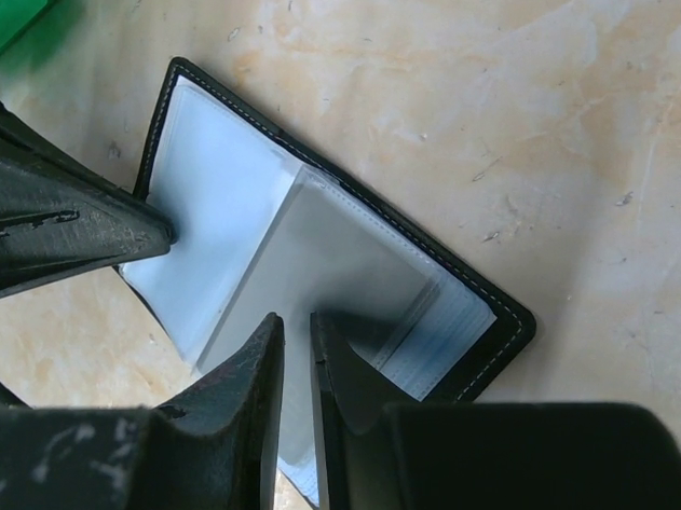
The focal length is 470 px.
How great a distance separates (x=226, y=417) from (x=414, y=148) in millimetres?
104

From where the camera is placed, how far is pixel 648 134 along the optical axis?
116 millimetres

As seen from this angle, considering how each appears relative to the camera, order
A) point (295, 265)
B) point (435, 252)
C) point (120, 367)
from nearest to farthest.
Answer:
1. point (435, 252)
2. point (295, 265)
3. point (120, 367)

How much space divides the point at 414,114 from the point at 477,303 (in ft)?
0.195

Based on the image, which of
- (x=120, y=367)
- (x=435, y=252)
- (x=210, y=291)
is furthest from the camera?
(x=120, y=367)

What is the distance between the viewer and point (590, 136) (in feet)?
0.400

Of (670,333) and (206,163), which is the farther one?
(206,163)

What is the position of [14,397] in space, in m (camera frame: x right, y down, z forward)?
(-0.207, 0.090, 0.280)

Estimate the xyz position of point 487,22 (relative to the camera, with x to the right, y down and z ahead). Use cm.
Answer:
(4.1, -6.5, 13.2)

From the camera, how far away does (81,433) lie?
0.031 meters

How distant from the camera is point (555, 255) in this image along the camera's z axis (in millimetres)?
128

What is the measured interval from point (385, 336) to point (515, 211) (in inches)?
2.12

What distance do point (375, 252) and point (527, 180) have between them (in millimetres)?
49

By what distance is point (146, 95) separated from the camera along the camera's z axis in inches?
7.90

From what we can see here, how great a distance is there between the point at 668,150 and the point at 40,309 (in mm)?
293

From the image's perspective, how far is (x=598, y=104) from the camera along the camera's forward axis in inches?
4.75

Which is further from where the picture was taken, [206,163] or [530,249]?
[206,163]

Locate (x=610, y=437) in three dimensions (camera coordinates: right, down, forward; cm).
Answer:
(1.9, 1.3, 3.4)

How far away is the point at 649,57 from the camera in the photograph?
115 millimetres

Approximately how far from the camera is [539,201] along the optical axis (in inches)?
5.07

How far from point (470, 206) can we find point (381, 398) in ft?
0.245

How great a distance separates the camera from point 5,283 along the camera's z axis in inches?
6.70

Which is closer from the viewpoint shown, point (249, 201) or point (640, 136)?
point (640, 136)
